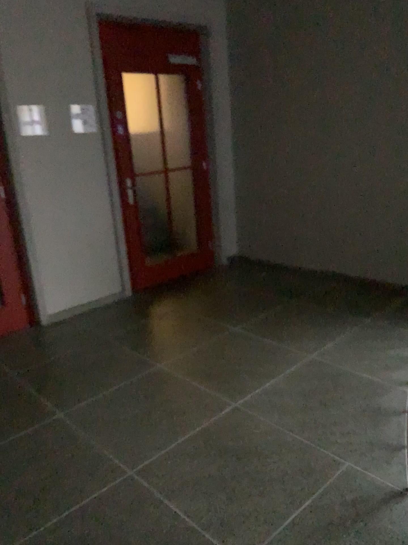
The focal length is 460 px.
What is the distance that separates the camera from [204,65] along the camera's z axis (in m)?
4.55

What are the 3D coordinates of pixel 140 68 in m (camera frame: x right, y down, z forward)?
(-0.57, -1.79, 4.13)

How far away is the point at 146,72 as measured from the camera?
13.8 feet

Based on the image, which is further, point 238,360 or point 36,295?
point 36,295

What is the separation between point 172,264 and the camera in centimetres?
471

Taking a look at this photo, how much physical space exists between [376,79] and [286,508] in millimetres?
3233

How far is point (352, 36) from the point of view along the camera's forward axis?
12.1ft

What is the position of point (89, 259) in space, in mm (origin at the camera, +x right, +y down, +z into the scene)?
(-1001, -60, 4012)

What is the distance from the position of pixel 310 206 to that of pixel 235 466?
115 inches

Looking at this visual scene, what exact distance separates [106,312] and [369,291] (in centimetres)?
226

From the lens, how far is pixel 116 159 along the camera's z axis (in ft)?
13.3

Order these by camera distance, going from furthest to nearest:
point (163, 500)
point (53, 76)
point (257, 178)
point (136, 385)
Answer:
point (257, 178)
point (53, 76)
point (136, 385)
point (163, 500)

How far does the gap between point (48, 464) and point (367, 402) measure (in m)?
1.62

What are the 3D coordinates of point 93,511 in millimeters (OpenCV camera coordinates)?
(-440, 980, 1831)

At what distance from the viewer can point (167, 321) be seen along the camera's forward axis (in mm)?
3637

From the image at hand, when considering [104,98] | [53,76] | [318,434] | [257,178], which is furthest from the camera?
[257,178]

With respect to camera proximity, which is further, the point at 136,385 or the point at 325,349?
the point at 325,349

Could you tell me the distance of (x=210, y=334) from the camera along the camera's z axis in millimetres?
3357

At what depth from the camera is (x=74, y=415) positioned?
2.48 metres

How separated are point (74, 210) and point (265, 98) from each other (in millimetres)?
2149

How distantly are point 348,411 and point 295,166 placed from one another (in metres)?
2.68

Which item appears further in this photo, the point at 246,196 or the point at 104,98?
the point at 246,196

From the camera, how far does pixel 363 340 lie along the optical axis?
3.09 m
